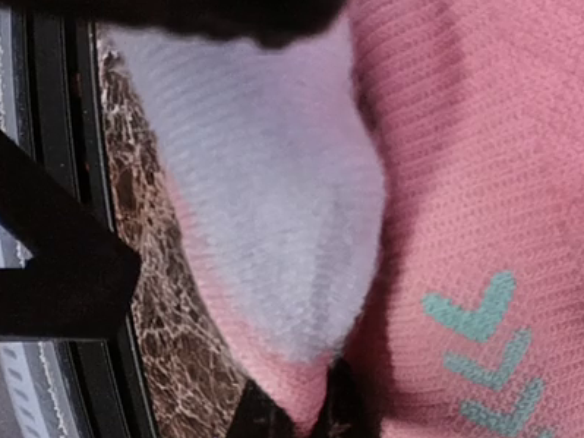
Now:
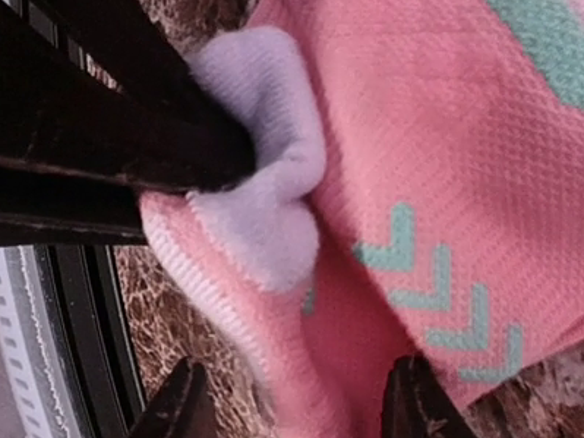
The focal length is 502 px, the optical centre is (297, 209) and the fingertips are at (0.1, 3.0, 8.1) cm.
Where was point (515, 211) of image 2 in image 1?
out of view
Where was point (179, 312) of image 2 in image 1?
[199, 357]
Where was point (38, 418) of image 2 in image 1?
[39, 430]
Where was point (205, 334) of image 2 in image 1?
[228, 382]
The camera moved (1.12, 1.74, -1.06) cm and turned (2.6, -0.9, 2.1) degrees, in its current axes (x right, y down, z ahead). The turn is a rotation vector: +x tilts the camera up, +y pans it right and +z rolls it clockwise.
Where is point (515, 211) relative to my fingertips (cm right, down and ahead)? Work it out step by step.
Match in image 1: out of view, so can't triangulate
Estimated depth ≈ 7.0 cm
Right of the camera ≈ 3.3 cm
Down from the camera ≈ 0.0 cm
From the fingertips = (right, down, depth) - fingertips = (3.3, 0.0, 7.0) - (0.1, 3.0, 8.1) = (3.2, -3.0, -1.1) cm
Between the fingers? no
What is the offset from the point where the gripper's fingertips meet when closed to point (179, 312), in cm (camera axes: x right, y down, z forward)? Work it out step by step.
Match in image 1: (199, 357)
Lens distortion: small
With the camera's turn undone = (199, 357) rotated by (-2.6, 0.9, -2.1) degrees = (212, 385)
Disparity in y = 385 - 312 = 73 px
Pixels from centre = 385 - 209 = 176 px
Depth = (focal length × move down - pixels from centre × move ahead) / disparity = (502 × 1.74 - 176 × (-1.06)) / 73 = (873.48 - (-186.56)) / 73 = 1060.04 / 73 = 14.5 cm
Right of the camera ≈ -3.5 cm
Down from the camera ≈ 3.1 cm
From the fingertips = (right, down, depth) - fingertips = (-3.5, 3.1, 14.5) - (0.1, 3.0, 8.1) = (-3.6, 0.1, 6.4) cm
Between the fingers? no
